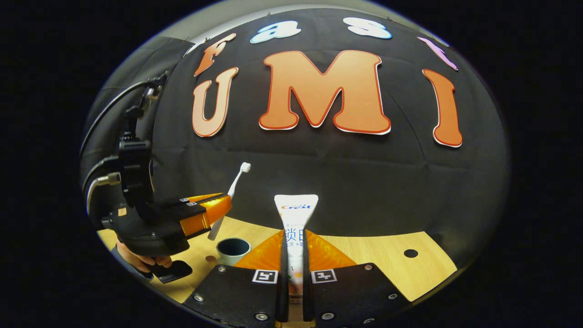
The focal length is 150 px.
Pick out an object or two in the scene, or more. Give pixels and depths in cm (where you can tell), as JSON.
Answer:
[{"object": "toothpaste", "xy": [295, 218], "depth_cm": 15.1}, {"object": "cup", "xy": [232, 249]}]

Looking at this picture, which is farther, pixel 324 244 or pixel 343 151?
pixel 343 151

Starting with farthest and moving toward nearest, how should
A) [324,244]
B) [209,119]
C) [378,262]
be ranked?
[209,119], [378,262], [324,244]

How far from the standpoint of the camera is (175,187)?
0.572 meters

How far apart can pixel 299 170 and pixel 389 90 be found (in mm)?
353

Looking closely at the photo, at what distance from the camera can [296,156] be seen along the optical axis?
0.389 m

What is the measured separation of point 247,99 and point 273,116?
12.2 centimetres

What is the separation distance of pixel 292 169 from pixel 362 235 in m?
0.330

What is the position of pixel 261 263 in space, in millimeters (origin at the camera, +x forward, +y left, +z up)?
(79, 22, -75)

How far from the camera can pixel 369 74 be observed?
269mm

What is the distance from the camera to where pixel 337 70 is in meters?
0.295

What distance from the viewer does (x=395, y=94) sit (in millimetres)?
260

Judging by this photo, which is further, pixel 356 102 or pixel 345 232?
pixel 345 232

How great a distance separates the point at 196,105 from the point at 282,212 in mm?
663

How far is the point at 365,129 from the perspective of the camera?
0.312m

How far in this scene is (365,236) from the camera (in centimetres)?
38.2

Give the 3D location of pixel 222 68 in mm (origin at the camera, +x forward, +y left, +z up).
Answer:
(421, 299, 481)

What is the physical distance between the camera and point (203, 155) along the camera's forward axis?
1.689 feet
